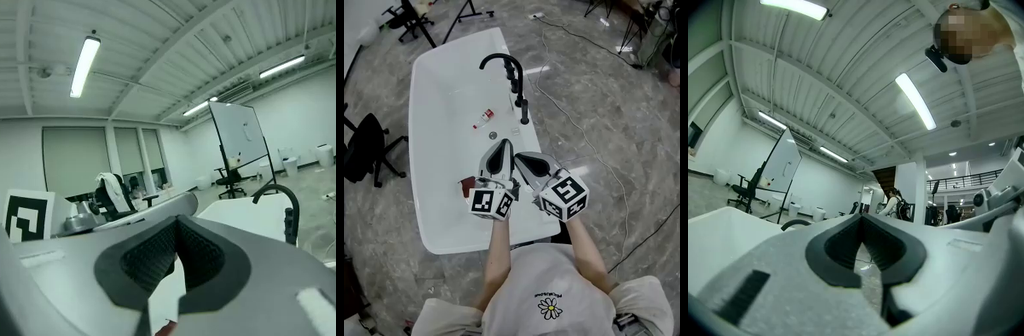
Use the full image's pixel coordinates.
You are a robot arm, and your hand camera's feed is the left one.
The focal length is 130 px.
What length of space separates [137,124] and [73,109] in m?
1.929

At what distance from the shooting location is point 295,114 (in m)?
2.483

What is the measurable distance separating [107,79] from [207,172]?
430.4 centimetres

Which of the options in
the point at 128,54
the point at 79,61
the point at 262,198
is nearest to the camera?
the point at 262,198

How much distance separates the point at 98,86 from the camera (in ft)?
7.027

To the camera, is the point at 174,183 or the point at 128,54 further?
the point at 174,183

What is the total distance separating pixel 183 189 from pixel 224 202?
347.9 cm

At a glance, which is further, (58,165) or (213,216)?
(58,165)

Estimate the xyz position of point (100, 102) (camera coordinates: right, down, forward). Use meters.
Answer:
(-1.652, -1.521, 2.691)

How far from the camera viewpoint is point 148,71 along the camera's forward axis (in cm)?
183.9

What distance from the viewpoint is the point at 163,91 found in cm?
280.9

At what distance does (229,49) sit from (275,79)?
2.155 metres

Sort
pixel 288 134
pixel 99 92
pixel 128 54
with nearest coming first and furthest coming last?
pixel 128 54 → pixel 99 92 → pixel 288 134

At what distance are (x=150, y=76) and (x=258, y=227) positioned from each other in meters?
2.876

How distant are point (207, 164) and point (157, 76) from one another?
3.528m

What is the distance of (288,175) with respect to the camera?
259.5 cm

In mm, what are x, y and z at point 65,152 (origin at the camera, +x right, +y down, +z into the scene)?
(-2486, -330, 2716)

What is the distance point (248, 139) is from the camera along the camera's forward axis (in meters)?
1.622

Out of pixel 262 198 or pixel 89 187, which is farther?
pixel 89 187

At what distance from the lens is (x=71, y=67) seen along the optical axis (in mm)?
1458

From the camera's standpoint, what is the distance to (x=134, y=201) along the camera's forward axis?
11.694 ft

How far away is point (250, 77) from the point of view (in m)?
2.573

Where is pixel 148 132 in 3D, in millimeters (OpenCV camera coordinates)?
(-711, -1226, 4375)
